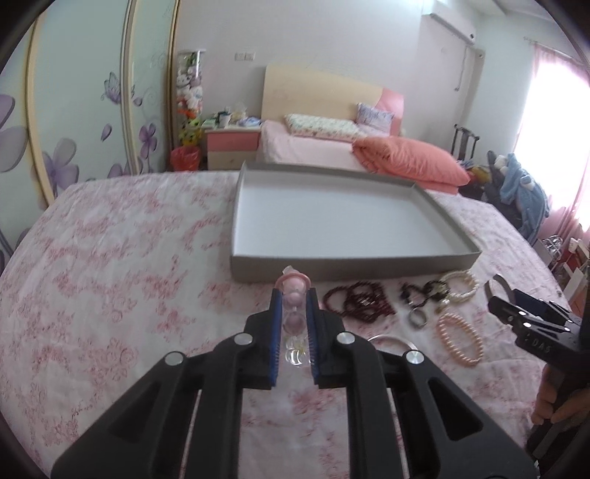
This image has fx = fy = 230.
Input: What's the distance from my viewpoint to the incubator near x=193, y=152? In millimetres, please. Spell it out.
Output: Not in this picture
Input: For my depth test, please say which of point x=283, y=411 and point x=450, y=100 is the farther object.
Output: Point x=450, y=100
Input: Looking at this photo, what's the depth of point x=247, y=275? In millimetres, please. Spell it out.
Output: One hundred ninety-four millimetres
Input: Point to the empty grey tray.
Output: x=332, y=267
